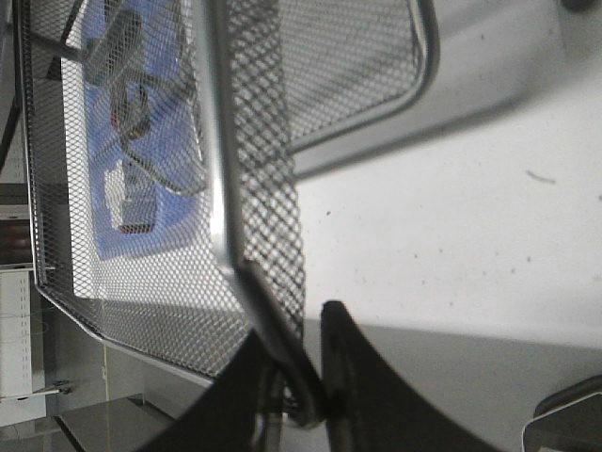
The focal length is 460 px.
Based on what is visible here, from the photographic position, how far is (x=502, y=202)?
0.18 meters

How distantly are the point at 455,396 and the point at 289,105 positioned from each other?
18.1 cm

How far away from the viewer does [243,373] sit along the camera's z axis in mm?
82

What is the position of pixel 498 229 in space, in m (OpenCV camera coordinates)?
(0.077, 0.005, 0.180)

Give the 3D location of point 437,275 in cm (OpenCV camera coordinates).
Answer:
(6.1, 2.6, 20.3)

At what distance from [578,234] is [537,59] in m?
0.06

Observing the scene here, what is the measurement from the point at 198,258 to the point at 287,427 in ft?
0.64

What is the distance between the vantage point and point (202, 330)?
22.2 cm

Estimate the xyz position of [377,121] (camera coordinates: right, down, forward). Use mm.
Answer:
(29, -34, 168)

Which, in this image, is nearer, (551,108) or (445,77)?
(551,108)

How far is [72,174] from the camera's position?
1.038 feet

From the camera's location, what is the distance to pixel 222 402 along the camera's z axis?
7.2 cm

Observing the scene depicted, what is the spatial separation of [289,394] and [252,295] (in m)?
0.02

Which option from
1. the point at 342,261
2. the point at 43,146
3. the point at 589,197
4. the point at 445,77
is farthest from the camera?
the point at 43,146

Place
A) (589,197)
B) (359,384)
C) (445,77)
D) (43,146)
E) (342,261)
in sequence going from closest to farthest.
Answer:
1. (359,384)
2. (589,197)
3. (445,77)
4. (342,261)
5. (43,146)

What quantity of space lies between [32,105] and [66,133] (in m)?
0.03

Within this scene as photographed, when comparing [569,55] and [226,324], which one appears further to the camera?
[226,324]

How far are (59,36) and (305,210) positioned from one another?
0.629ft

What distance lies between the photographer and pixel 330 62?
0.814 feet

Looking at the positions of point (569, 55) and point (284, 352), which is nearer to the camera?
point (284, 352)

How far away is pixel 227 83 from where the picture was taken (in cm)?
8.0

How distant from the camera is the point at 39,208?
1.047 ft

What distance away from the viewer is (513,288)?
0.18 meters
